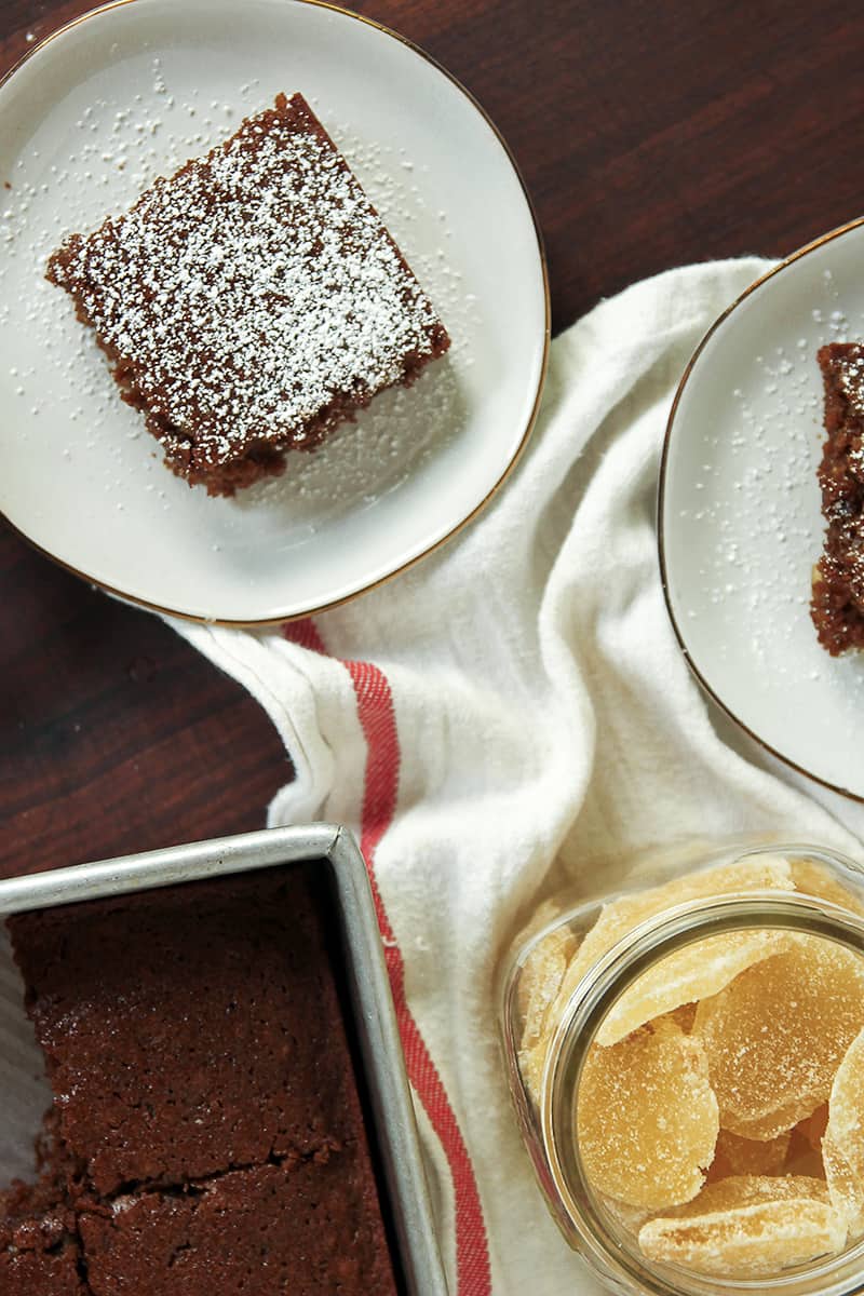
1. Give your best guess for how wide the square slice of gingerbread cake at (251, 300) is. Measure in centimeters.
Approximately 8.1 cm.
